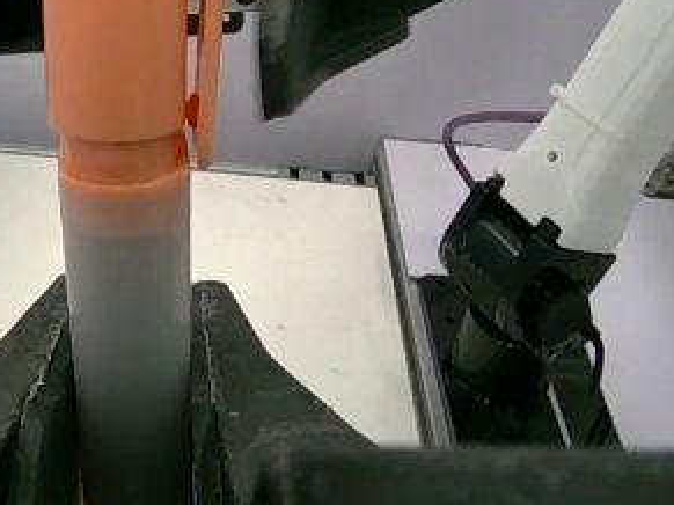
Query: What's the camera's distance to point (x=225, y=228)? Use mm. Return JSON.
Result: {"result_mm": 724}
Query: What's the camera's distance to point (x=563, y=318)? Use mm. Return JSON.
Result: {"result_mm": 551}
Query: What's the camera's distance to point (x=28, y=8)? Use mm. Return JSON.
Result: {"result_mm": 231}
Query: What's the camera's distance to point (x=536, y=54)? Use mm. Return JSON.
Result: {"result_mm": 807}
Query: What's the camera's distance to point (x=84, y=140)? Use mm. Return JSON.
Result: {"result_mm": 93}
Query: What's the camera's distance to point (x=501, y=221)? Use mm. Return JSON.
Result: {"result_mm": 548}
